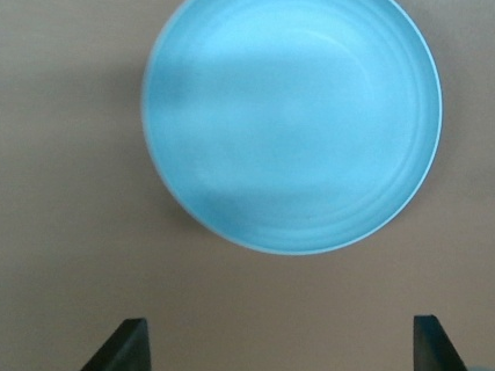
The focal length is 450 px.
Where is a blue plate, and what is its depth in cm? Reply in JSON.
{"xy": [292, 108], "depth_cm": 32.0}
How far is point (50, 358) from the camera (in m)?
0.392
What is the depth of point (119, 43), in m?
0.312
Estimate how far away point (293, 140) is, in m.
0.326
